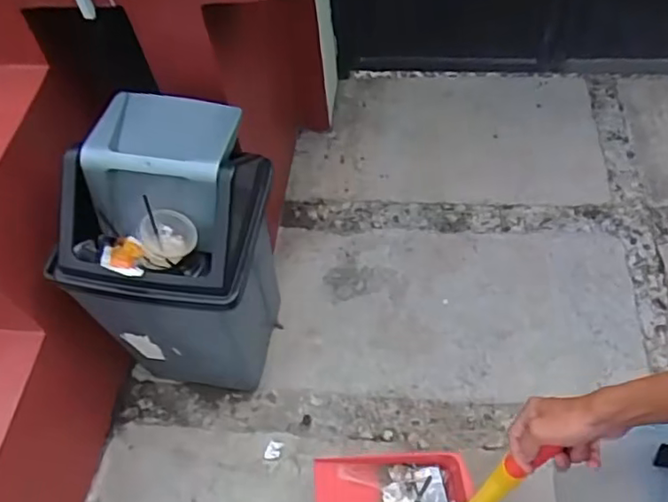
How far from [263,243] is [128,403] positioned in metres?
0.494

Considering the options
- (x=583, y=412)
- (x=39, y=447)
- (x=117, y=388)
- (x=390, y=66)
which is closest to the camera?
(x=583, y=412)

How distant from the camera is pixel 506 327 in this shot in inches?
55.96

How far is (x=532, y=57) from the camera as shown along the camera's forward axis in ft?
5.759

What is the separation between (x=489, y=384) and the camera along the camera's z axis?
1.362m

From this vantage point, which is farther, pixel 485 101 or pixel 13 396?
pixel 485 101

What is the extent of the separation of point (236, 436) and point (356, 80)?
3.867ft

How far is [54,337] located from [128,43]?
27.11 inches

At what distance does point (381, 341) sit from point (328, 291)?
18.9cm

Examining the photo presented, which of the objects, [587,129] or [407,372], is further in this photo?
[587,129]

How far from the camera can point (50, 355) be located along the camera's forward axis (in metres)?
1.329

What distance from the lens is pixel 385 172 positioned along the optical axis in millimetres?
1758

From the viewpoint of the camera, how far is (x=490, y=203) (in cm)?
163.4

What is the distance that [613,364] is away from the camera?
134.5cm

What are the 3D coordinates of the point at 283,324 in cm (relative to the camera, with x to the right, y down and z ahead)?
(-12.7, 18.3, 149.7)

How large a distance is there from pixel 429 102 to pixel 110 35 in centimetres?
105.5

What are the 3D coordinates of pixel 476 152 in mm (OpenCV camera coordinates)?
(415, -286, 1746)

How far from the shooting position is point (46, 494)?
1.245 meters

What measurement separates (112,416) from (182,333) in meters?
0.292

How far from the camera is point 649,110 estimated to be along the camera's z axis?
1.745m

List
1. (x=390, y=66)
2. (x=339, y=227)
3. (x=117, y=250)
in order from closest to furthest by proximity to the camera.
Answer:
(x=117, y=250) → (x=339, y=227) → (x=390, y=66)

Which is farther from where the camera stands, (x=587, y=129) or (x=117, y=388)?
(x=587, y=129)

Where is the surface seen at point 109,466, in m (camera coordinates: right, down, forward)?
(-0.493, 0.474, 1.314)
